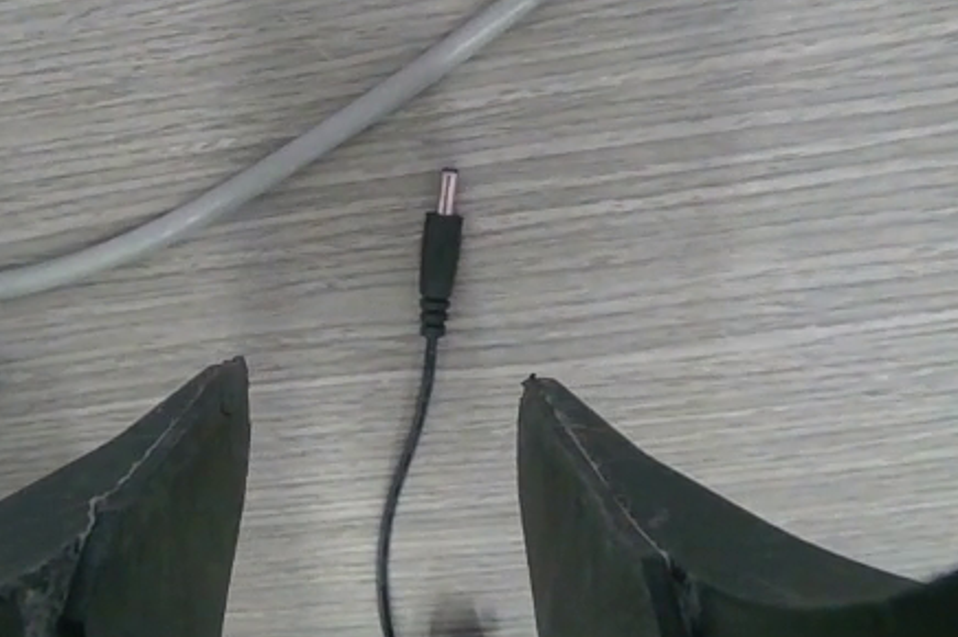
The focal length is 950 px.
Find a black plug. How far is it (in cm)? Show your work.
Location: (442, 244)
Edge pixels: (431, 336), (449, 170)
Span in pixels = √((449 - 431)² + (336 - 170)²) = 167 px
Physical span ≈ 3.5 cm
Depth = focal length · physical span / span in pixels = 950 · 3.5 / 167 = 19.9 cm
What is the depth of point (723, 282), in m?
0.201
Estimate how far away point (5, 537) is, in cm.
8.3
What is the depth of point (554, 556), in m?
0.111
